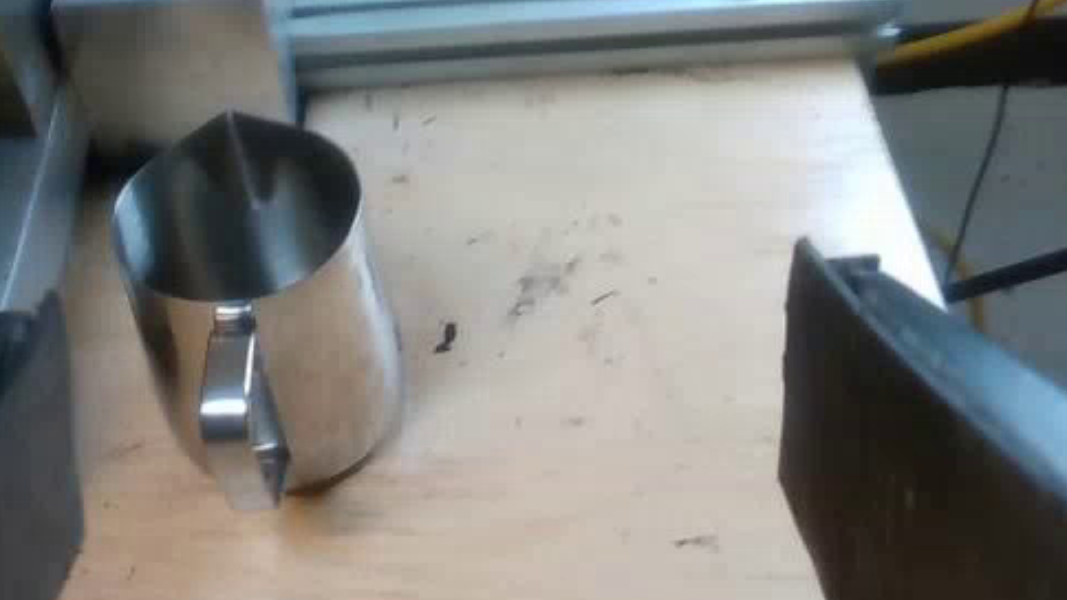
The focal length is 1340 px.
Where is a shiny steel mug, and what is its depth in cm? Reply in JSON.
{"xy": [267, 329], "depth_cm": 36.2}
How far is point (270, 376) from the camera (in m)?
0.373
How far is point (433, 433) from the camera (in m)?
0.427
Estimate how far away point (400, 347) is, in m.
0.440
